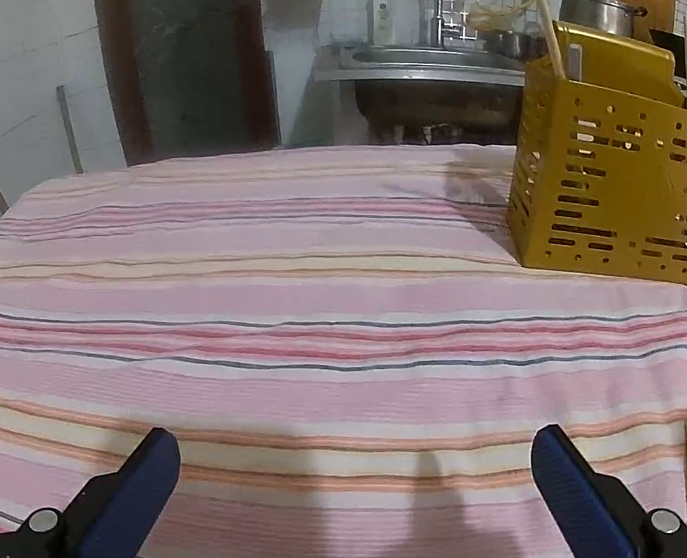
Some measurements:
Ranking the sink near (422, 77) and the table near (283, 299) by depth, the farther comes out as the sink.
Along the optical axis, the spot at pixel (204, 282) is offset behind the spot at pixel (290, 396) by 7.1 cm.
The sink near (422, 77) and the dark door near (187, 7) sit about 98.0 cm from each other.
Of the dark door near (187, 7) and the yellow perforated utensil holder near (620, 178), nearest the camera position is the yellow perforated utensil holder.
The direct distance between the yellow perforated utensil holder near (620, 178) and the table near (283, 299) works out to 22.5 cm.
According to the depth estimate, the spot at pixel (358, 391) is 19.7 cm from the camera.
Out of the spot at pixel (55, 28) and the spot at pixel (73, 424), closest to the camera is the spot at pixel (73, 424).
